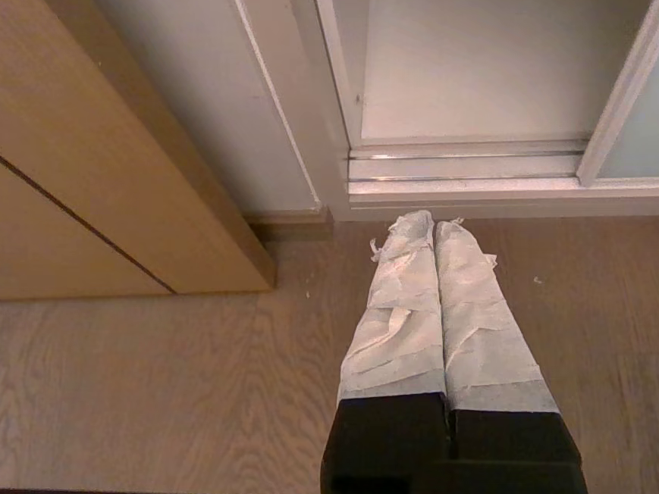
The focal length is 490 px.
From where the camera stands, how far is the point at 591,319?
69.7cm

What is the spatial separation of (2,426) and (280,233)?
1.667ft

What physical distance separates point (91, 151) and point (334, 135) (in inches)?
12.38

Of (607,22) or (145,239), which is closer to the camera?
(145,239)

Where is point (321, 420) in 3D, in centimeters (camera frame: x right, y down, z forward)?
(-1.0, 24.8, 70.6)

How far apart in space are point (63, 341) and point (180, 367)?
20.8cm

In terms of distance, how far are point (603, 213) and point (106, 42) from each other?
72.3 cm

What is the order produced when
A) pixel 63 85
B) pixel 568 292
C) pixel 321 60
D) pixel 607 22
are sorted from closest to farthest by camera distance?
1. pixel 63 85
2. pixel 321 60
3. pixel 568 292
4. pixel 607 22

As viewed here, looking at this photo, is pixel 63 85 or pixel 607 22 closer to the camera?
pixel 63 85

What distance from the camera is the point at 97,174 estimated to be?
19.81 inches

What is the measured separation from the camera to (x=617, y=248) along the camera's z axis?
738 mm

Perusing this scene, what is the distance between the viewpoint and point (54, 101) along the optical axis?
0.408 m

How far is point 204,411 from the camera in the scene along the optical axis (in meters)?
0.743

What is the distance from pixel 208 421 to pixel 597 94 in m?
0.803

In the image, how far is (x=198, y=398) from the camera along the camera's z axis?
2.471 feet

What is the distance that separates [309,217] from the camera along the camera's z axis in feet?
2.605

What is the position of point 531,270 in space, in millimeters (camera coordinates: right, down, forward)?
(317, 38, 747)

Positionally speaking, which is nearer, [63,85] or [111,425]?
[63,85]

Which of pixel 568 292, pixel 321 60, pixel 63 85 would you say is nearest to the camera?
pixel 63 85

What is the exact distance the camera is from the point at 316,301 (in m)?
0.789

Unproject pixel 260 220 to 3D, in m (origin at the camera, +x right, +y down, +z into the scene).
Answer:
(-0.109, -0.043, 0.807)

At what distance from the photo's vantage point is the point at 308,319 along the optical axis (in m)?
0.777

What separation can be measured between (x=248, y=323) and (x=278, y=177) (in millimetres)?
240
